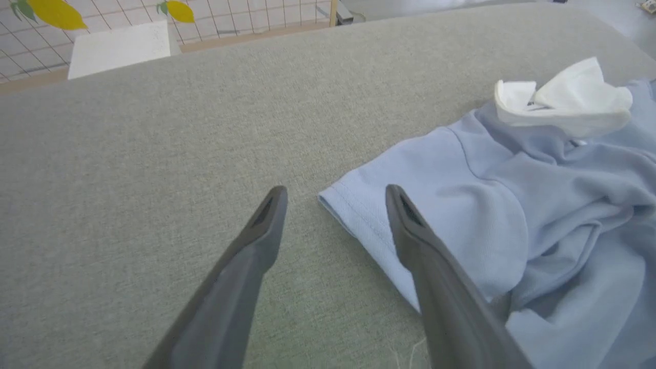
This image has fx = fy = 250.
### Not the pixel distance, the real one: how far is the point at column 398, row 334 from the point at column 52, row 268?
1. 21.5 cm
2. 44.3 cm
1

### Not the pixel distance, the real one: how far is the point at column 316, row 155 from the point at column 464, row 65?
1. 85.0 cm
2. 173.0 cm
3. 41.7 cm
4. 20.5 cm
4

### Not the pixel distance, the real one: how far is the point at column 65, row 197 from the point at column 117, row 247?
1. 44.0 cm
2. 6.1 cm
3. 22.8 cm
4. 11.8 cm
2

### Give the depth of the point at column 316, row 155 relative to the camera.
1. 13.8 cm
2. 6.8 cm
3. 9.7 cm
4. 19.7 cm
4

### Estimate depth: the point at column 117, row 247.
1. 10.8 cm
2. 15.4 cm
2

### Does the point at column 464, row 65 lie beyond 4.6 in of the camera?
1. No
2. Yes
2

